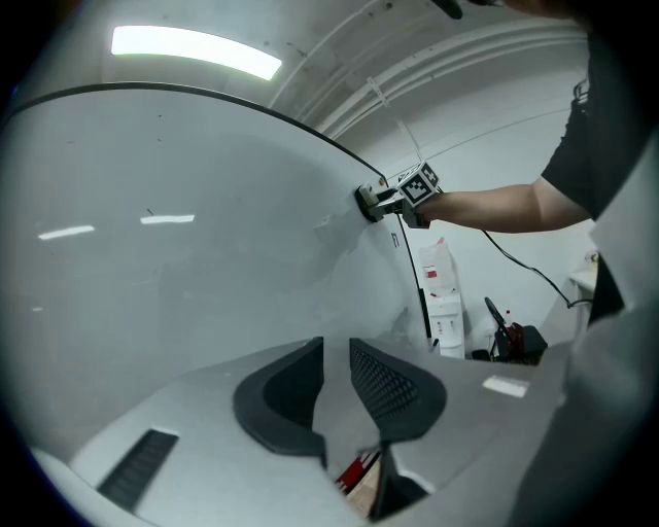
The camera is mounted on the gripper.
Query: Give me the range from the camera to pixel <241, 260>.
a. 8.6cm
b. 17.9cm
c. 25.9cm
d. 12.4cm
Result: b. 17.9cm
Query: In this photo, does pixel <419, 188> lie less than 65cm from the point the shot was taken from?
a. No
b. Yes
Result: b. Yes
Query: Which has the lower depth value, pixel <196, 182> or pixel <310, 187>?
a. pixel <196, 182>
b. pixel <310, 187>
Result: a. pixel <196, 182>
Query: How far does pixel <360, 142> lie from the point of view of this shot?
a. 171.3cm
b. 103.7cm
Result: a. 171.3cm
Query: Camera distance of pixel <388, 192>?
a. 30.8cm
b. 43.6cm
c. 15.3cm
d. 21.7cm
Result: b. 43.6cm
